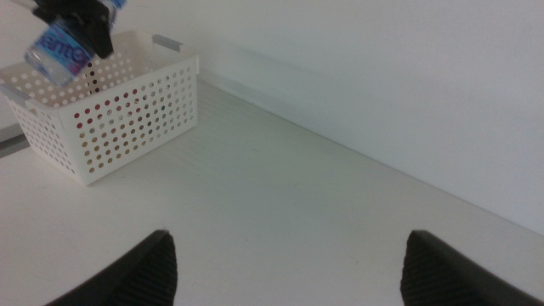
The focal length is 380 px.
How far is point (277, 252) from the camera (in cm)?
50.3
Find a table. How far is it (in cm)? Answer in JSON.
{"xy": [280, 221], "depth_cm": 54.7}
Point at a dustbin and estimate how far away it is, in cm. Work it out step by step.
Location: (110, 111)
Edge pixels: (23, 132), (196, 81)
Size in pixels = √((196 - 23)² + (132 - 81)²) = 180 px
Actual size ≈ 28.7 cm
Depth = focal length · actual size / size in pixels = 380 · 28.7 / 180 = 60.6 cm
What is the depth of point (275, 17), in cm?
66.9
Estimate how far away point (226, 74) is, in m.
0.826
